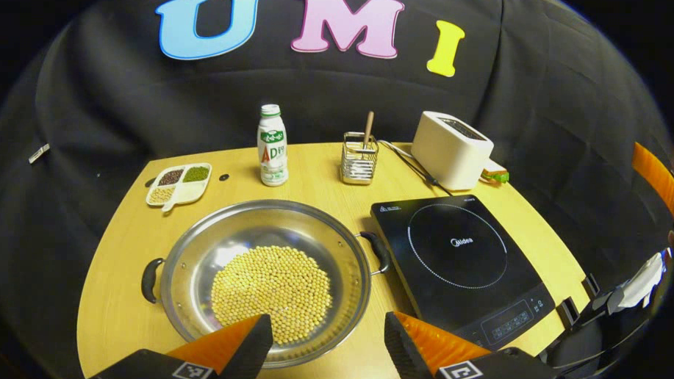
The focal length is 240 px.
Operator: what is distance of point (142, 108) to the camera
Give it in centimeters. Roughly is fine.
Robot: 49
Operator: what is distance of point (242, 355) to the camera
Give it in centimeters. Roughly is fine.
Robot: 8
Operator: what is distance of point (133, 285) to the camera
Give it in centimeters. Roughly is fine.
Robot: 26
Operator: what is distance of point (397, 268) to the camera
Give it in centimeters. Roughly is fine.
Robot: 32
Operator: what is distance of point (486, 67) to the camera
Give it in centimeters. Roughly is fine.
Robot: 74
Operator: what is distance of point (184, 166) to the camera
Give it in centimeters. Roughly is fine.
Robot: 55
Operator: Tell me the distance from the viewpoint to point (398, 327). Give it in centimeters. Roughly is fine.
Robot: 11
